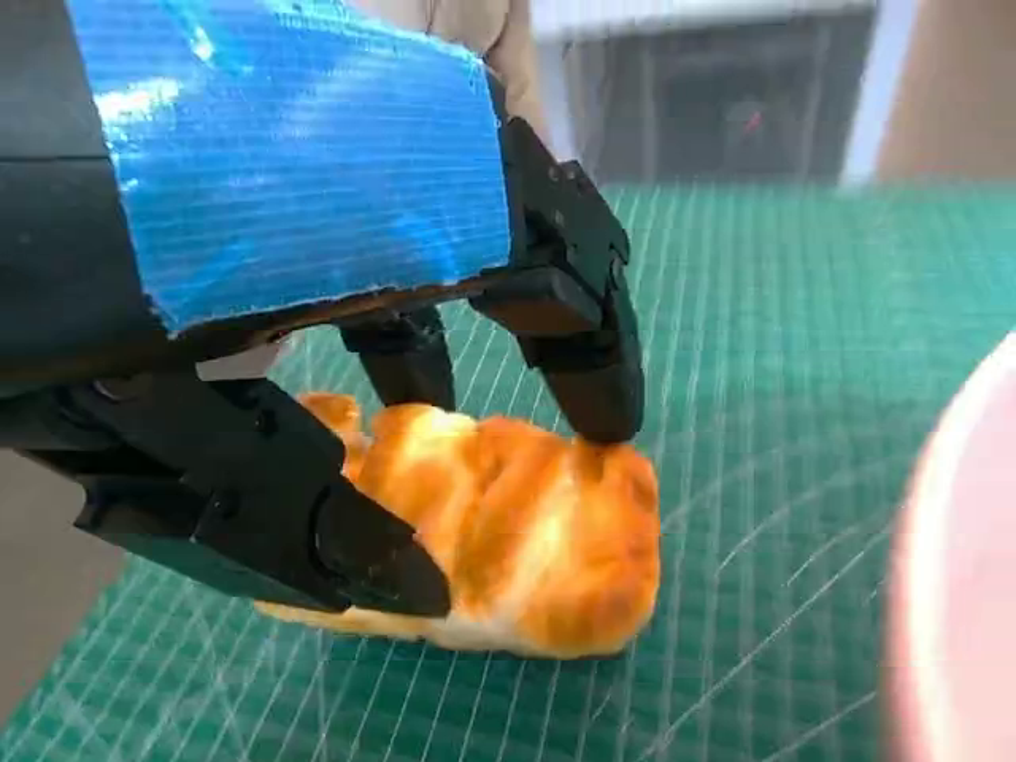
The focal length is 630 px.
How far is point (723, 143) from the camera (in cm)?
106.7
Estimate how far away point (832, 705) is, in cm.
15.1
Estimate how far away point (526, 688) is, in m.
0.166
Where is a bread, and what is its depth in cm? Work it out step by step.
Pixel: (508, 532)
Opposite edges: (448, 647), (484, 418)
Size in pixels = √((484 − 448)² + (647 − 418)²) = 232 px
Physical size ≈ 5.8 cm
Distance from the camera = focal length × physical size ÷ size in pixels = 630 × 5.8 ÷ 232 = 15.8 cm
